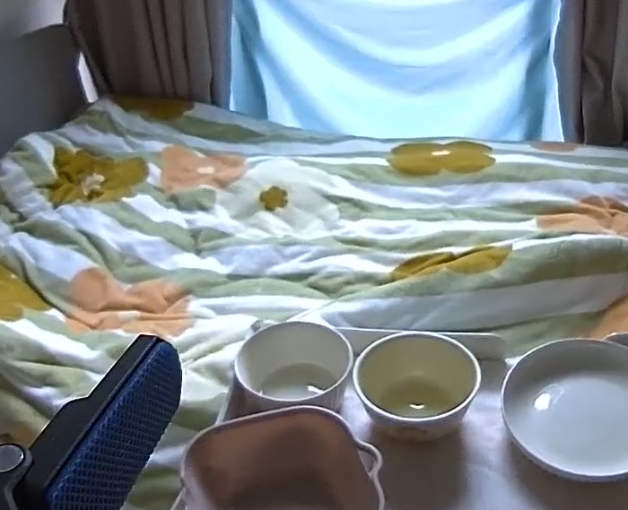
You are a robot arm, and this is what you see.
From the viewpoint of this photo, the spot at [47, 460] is 8.4 centimeters away.
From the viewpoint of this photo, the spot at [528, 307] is 89.1 centimeters away.
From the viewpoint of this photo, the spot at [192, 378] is 80.9 centimeters away.
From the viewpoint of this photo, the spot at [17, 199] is 110.0 centimeters away.
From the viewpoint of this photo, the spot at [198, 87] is 168.5 centimeters away.
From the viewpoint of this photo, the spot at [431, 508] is 44.7 centimeters away.
